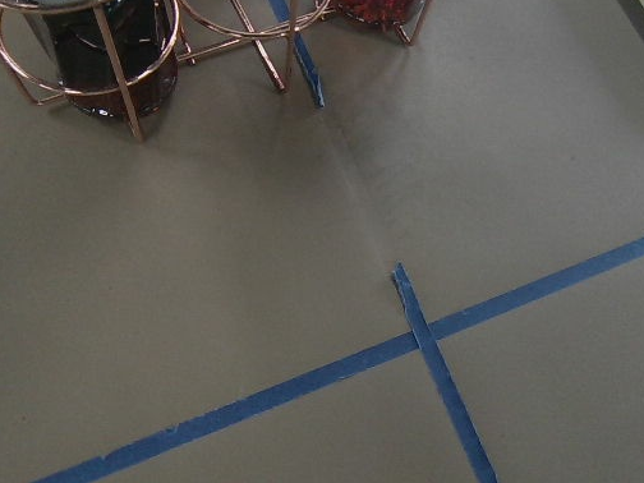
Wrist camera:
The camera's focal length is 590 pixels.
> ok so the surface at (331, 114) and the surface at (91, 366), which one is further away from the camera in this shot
the surface at (331, 114)
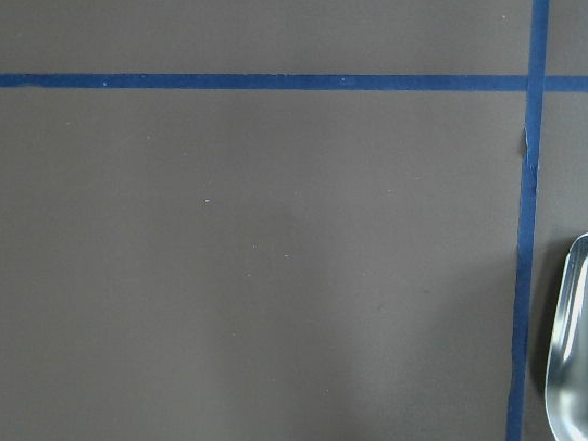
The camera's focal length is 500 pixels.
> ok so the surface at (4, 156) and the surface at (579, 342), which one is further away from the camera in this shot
the surface at (4, 156)
